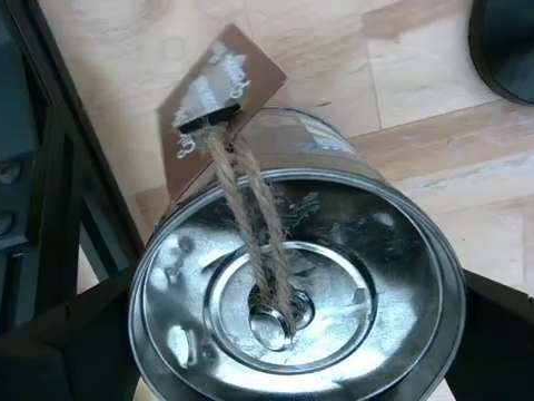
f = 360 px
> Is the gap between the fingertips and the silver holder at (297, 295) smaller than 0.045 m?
yes
